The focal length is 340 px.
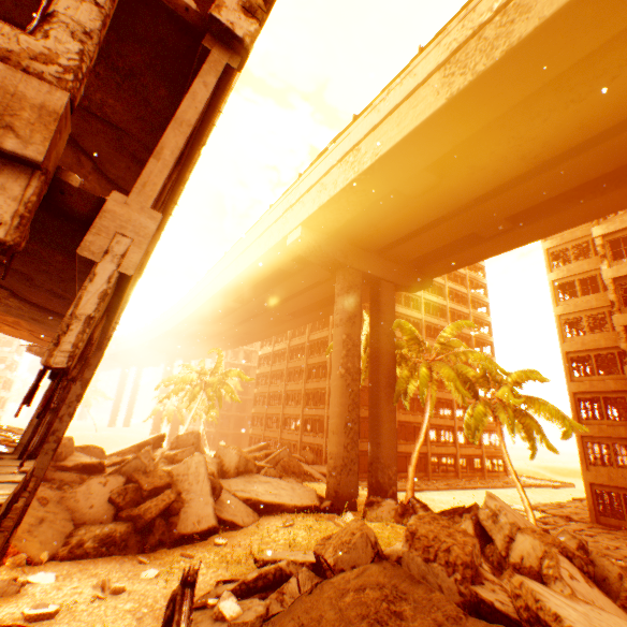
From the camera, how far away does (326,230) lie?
2028 centimetres

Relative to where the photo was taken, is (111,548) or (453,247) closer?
(111,548)

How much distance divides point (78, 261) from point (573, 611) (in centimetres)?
689

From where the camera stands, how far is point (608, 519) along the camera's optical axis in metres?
23.3

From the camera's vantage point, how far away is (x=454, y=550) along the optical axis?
611 cm

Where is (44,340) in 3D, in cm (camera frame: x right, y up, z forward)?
(-737, -74, 927)

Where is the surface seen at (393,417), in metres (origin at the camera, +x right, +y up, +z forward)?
(4.75, -6.16, 20.84)

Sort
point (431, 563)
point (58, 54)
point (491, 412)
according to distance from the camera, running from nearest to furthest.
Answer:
point (58, 54) → point (431, 563) → point (491, 412)

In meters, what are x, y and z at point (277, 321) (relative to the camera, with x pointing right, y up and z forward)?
(-4.42, -0.94, 41.91)

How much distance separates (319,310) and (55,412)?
3033 cm

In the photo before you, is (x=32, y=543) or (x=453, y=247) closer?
(x=32, y=543)

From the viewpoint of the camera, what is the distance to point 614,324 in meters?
20.7

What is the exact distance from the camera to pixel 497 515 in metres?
10.4

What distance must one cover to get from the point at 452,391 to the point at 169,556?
58.1ft

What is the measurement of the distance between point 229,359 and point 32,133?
215ft

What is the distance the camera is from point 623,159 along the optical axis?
1389cm

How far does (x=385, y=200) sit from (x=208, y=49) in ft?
53.3

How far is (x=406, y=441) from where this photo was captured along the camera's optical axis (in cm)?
3676

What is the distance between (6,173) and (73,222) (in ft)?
2.20

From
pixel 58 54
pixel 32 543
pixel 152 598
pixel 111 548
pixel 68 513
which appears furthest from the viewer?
pixel 68 513

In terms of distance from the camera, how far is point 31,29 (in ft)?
8.75

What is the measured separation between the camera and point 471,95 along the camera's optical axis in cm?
1156

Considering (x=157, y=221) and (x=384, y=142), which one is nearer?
(x=157, y=221)
